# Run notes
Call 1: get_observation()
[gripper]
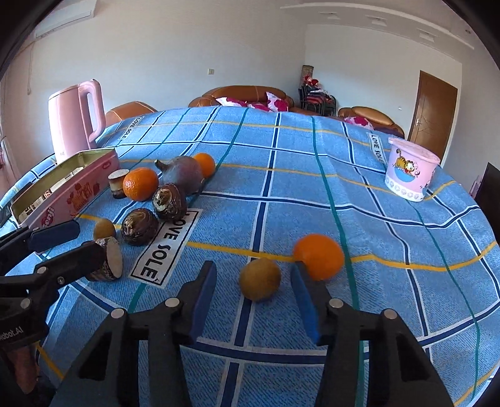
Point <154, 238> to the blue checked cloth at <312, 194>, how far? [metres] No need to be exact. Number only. 0.18
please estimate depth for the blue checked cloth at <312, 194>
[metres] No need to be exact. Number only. 0.22
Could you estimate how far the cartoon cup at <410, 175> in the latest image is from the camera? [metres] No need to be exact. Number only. 0.22
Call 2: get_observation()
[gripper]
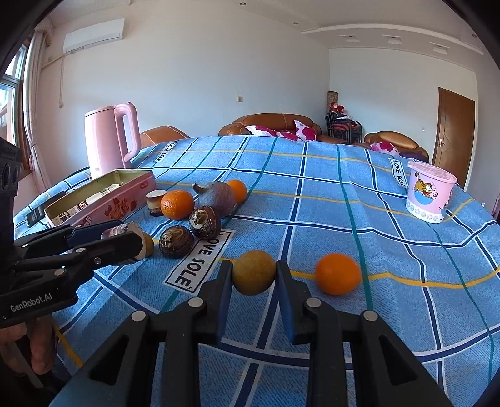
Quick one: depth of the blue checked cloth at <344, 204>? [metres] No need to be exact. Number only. 0.26
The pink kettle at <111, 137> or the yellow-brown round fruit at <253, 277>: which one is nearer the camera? yellow-brown round fruit
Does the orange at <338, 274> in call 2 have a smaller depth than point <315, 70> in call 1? yes
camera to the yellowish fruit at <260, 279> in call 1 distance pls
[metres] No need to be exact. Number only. 0.11
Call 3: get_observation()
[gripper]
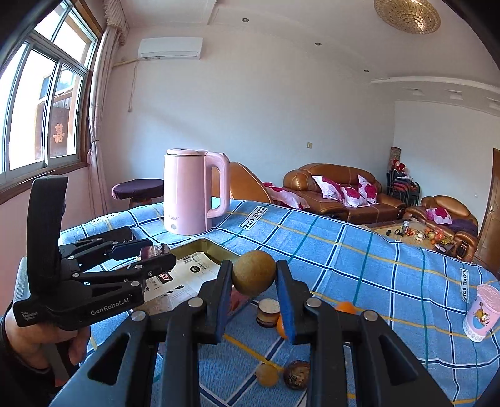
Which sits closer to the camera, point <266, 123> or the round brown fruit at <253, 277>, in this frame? round brown fruit at <253, 277>
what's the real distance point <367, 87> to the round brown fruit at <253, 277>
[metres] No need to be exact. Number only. 4.28
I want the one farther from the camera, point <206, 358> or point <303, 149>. point <303, 149>
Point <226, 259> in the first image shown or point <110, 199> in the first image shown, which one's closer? point <226, 259> in the first image shown
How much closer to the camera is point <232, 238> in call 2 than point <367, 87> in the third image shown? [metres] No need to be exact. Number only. 2.45
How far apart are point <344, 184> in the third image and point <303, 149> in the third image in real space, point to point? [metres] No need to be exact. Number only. 0.81
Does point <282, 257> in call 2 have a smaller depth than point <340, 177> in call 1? yes
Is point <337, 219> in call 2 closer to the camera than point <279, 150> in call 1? yes
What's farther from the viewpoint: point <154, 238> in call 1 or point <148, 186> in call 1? point <148, 186> in call 1
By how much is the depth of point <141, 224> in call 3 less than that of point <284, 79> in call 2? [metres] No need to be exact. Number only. 2.31
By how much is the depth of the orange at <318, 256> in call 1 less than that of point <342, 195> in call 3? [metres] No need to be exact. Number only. 2.15
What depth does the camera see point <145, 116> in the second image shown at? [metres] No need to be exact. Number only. 1.83
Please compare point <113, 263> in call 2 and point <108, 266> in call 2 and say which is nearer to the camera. point <113, 263> in call 2
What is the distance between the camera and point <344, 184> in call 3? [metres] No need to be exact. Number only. 2.65
